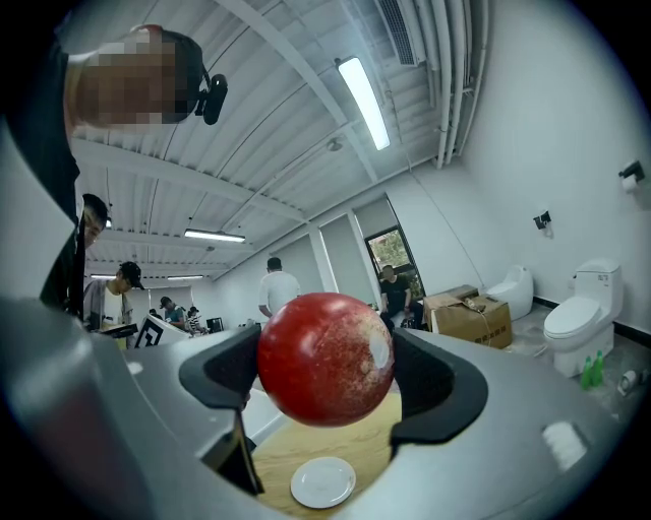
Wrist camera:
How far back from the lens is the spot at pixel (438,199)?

7.3 feet

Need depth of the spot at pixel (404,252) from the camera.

8.8 feet

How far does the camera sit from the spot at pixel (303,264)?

12.1 feet

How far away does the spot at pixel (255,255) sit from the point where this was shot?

14.8 feet

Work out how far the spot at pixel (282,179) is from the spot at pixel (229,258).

12.1 feet

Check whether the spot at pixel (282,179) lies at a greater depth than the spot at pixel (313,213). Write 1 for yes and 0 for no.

0

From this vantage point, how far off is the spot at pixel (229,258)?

15.0 feet

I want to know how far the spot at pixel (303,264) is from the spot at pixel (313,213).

4.1 feet

